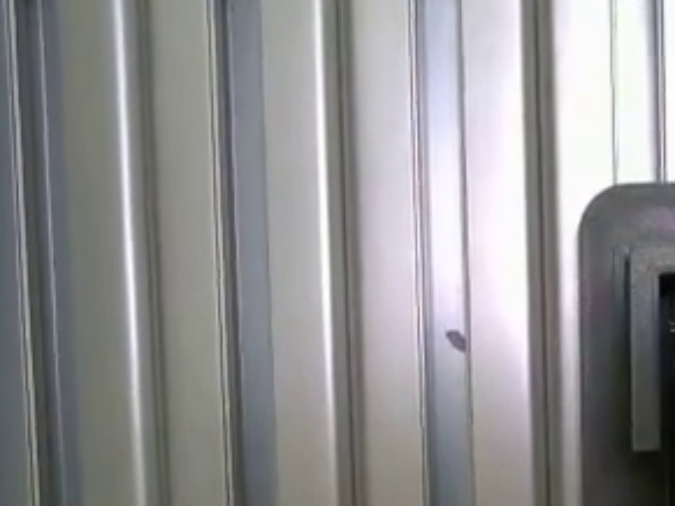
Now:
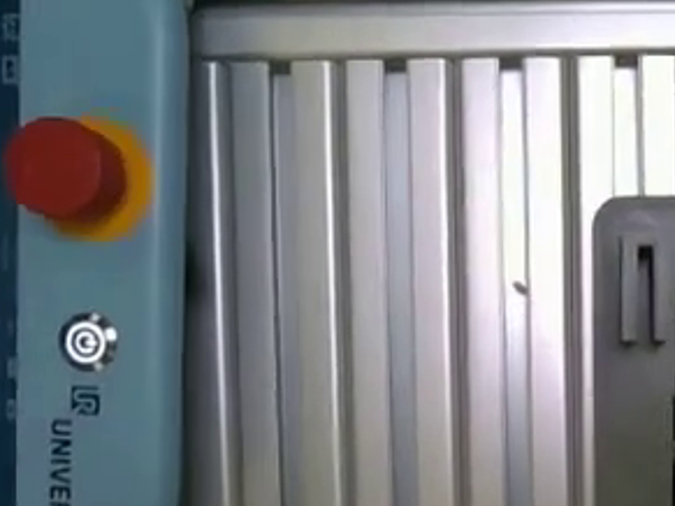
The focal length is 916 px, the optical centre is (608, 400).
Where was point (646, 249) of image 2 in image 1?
[671, 278]
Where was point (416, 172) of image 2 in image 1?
[274, 144]
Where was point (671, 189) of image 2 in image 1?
out of view
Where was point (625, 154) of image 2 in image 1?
[633, 109]
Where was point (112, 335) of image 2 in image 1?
out of view
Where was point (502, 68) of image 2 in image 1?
out of view
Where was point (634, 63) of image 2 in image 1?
out of view
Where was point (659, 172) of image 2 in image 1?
out of view
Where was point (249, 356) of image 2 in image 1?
out of view
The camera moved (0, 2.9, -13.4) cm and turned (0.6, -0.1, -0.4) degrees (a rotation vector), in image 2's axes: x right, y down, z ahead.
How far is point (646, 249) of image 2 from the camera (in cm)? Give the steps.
Same point in image 1: (671, 278)
Lens distortion: small
Corrected for the turn = (671, 278) rotated by (-0.6, 0.1, 0.4) degrees = (673, 288)
Disparity in y = 288 - 249 = 39 px
Pixels from centre = 288 - 400 = -112 px
Depth = (focal length * move down - pixels from centre * move ahead) / disparity = (916 * 2.9 - (-112) * (-13.4)) / 39 = (2656.4 - 1500.8) / 39 = 1155.6 / 39 = 29.6 cm
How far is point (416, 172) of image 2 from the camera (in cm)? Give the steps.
Same point in image 1: (274, 144)
Lens distortion: small
Corrected for the turn = (274, 144) rotated by (-0.6, 0.1, 0.4) degrees = (279, 152)
Disparity in x = 279 - 416 = -137 px
Pixels from centre = 279 - 608 = -329 px
Depth = (focal length * move right - pixels from centre * move ahead) / disparity = (916 * 0 - (-329) * (-13.4)) / (-137) = (0 - 4408.6) / (-137) = -4408.6 / (-137) = 32.2 cm
